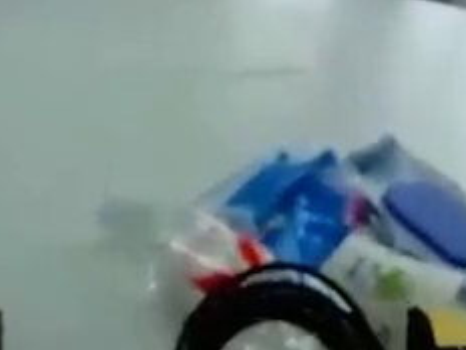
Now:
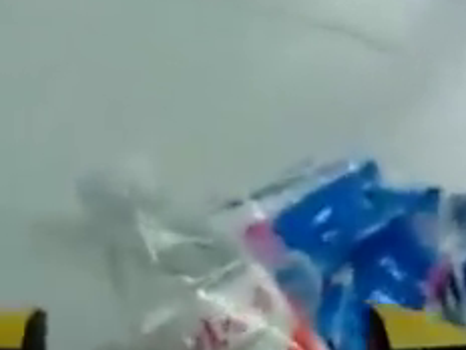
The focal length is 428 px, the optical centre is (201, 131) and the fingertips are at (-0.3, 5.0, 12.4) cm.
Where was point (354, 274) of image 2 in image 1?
[285, 217]
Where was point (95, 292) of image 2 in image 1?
[126, 272]
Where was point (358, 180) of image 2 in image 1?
[272, 161]
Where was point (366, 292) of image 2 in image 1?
[296, 227]
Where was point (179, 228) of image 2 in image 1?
[169, 223]
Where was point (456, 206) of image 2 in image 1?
[354, 158]
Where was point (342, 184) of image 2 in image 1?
[260, 166]
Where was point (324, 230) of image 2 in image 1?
[255, 196]
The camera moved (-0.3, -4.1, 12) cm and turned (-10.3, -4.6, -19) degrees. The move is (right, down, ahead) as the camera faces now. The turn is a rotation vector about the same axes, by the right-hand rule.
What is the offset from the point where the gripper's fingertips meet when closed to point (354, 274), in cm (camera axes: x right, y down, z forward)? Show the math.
In image 1: (285, 217)
Lens distortion: too large to triangulate
Depth ≈ 20.2 cm
Right of the camera ≈ 7.9 cm
Down from the camera ≈ 7.4 cm
From the fingertips = (right, down, depth) - fingertips = (7.9, 7.4, 20.2) - (-0.3, 5.0, 12.4) = (8.2, 2.4, 7.8) cm
Between the fingers? no
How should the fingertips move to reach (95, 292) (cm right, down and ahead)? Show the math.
In image 1: (126, 272)
Lens distortion: large, but it has little effect on this depth
Corrected for the turn = (126, 272) rotated by (10.3, 4.6, 19) degrees = (135, 166)
Disparity in y = 166 - 292 = -126 px
Pixels from centre = 166 - 131 = 35 px
Depth = (focal length × move down - pixels from centre × move ahead) / disparity = (428 × (-4.1) - 35 × 12) / (-126) = (-1754.8 - 420) / (-126) = -2174.8 / (-126) = 17.3 cm
Right of the camera ≈ -4.6 cm
Down from the camera ≈ 7.0 cm
From the fingertips = (right, down, depth) - fingertips = (-4.6, 7.0, 17.3) - (-0.3, 5.0, 12.4) = (-4.3, 2.0, 4.9) cm
Between the fingers? no
